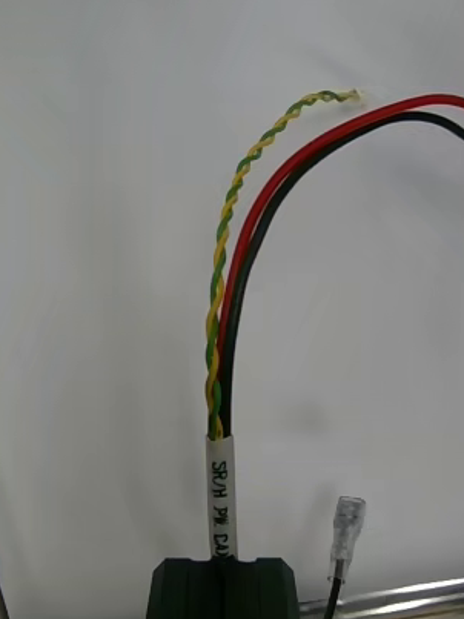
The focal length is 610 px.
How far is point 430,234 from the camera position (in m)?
0.162

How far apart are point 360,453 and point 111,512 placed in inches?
3.06

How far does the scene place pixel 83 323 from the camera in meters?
0.168

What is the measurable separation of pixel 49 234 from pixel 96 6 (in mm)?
58

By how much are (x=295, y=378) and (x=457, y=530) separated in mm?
75

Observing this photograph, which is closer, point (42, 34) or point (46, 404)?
point (42, 34)

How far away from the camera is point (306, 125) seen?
0.152 metres

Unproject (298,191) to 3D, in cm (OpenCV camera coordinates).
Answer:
(1.7, -3.1, 15.7)

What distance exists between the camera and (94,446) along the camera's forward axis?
0.180 m

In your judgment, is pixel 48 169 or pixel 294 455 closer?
pixel 48 169

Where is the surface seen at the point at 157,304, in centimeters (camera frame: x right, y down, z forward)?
(-2.0, -0.1, 16.7)

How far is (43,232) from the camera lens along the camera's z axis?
0.522 feet

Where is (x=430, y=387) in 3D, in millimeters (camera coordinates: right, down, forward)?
(58, 23, 178)

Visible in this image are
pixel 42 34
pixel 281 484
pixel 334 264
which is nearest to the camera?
pixel 42 34

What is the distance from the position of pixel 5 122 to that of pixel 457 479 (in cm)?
16.5

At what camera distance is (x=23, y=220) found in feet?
0.518

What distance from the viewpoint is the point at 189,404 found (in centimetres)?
17.7

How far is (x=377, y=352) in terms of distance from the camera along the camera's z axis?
0.569ft

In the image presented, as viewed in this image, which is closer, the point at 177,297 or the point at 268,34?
the point at 268,34

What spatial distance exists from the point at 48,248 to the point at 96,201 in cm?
1.8

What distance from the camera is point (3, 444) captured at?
0.179 m

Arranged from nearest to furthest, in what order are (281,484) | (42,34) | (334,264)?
(42,34) < (334,264) < (281,484)
